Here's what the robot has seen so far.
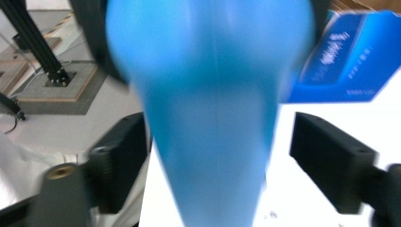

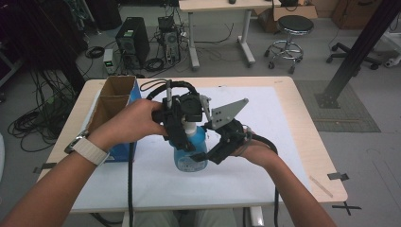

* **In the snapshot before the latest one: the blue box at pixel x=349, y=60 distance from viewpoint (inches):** 12
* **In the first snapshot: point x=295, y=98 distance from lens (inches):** 14
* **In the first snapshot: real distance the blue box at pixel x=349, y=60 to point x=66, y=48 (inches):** 85
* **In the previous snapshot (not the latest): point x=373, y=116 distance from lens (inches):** 14
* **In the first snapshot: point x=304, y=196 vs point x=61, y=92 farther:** point x=61, y=92
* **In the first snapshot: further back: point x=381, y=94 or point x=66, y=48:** point x=66, y=48
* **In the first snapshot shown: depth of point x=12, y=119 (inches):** 50
